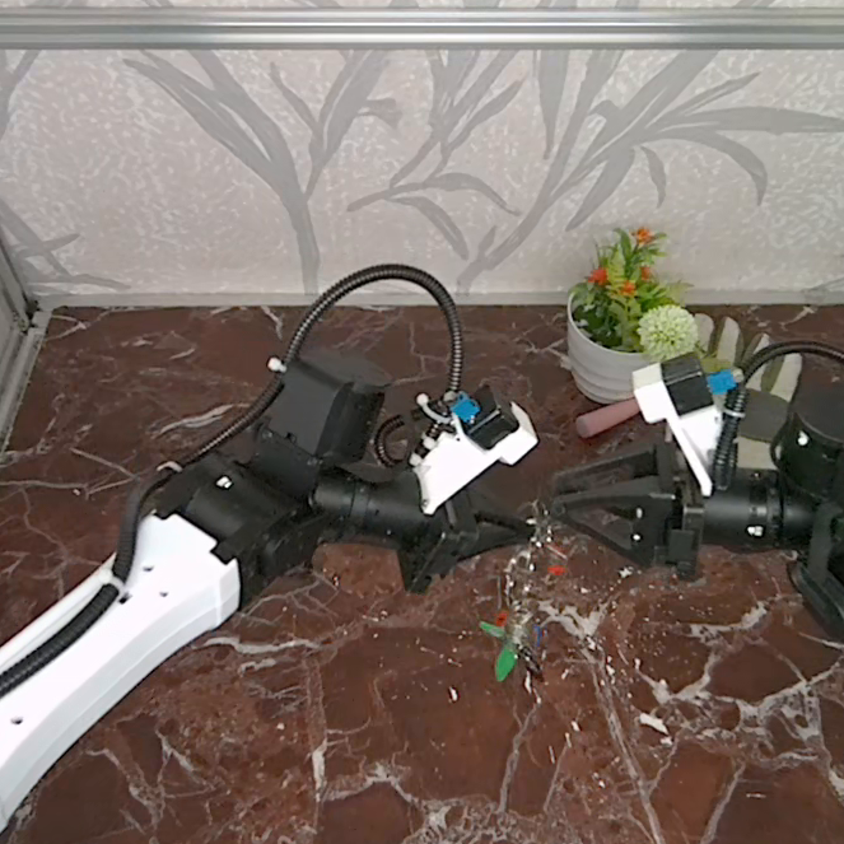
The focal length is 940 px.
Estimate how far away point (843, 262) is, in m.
1.252
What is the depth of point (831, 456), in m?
0.589
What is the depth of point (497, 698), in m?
0.898
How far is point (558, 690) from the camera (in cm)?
90.8
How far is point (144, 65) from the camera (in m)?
1.021
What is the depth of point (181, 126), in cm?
108.1
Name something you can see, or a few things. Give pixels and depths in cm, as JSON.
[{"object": "white flower pot with plant", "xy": [623, 317], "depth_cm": 103.0}]
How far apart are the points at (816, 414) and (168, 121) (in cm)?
79.7
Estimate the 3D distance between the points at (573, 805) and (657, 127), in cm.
73.7
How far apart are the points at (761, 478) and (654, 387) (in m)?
0.116
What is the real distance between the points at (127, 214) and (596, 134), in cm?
58.5
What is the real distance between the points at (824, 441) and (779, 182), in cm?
66.3
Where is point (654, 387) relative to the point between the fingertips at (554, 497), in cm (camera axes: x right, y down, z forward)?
5.8, -8.1, -6.7
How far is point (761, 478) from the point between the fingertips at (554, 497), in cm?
14.7
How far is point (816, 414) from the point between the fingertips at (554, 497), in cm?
19.1
